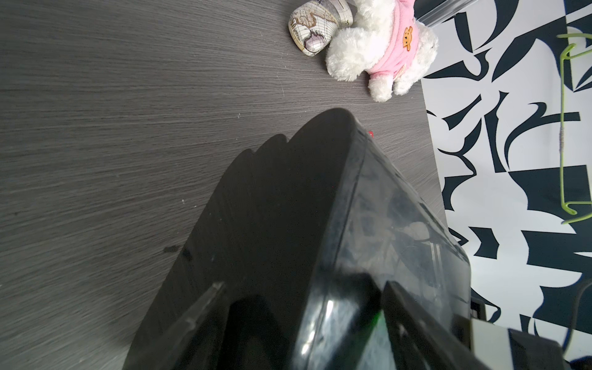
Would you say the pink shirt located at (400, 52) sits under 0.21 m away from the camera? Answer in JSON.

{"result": false}

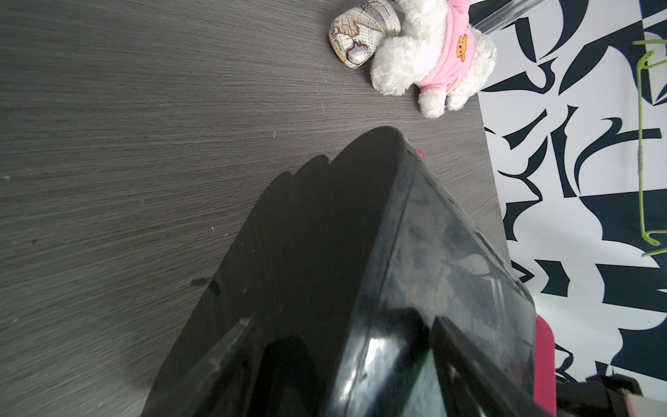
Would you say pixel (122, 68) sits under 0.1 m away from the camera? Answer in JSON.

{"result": false}

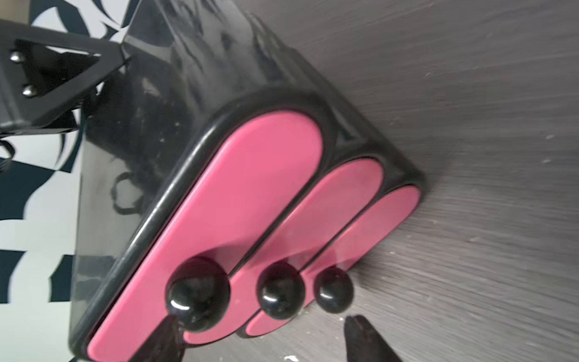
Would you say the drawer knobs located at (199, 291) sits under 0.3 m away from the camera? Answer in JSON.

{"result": true}

